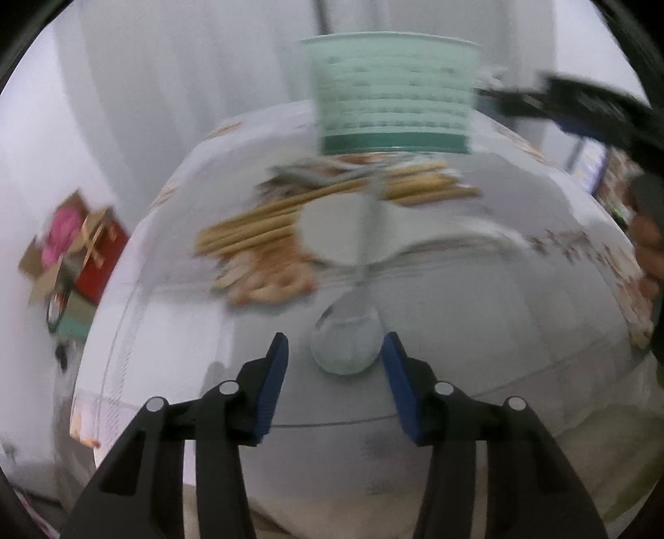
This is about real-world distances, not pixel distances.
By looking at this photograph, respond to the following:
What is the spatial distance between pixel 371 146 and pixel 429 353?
0.240 meters

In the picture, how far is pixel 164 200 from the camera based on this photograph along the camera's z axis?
0.256m

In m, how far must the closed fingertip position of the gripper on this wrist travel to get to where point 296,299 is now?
0.034

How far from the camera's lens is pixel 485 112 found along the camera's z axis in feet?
2.514

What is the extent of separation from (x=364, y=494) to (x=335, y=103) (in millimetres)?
314

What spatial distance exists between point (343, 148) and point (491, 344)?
25.1cm

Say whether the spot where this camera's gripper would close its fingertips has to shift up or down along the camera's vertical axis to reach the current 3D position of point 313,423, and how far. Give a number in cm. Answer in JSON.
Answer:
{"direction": "down", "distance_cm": 2.9}

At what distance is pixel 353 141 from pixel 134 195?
116.4 centimetres

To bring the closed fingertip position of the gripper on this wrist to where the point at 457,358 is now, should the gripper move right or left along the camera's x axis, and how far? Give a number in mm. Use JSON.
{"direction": "right", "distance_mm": 61}

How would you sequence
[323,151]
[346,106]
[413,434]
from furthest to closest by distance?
[323,151] → [346,106] → [413,434]

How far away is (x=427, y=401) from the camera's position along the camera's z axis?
0.069 meters

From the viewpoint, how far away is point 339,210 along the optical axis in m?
0.188

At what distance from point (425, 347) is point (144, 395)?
161 millimetres

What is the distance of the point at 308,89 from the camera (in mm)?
815

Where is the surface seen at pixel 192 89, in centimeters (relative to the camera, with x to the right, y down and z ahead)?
(-56.4, -76.6, 69.4)

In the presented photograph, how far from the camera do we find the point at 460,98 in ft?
0.670

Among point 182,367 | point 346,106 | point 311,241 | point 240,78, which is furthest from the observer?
point 240,78

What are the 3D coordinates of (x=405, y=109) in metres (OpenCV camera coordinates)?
(0.079, -0.186, 0.226)

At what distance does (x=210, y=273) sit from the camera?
166 millimetres

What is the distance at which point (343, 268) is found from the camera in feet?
0.509

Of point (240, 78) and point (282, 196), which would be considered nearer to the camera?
point (282, 196)

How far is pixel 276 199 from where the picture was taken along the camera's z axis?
0.211 m

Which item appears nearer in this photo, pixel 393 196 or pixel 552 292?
pixel 552 292

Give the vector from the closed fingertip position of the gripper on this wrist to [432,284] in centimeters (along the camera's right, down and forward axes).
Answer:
(5.7, -3.2, 0.9)

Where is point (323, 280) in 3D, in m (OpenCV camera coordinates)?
(-0.006, 0.000, 0.151)

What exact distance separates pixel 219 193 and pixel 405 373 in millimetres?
246

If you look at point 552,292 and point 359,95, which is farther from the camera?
point 359,95
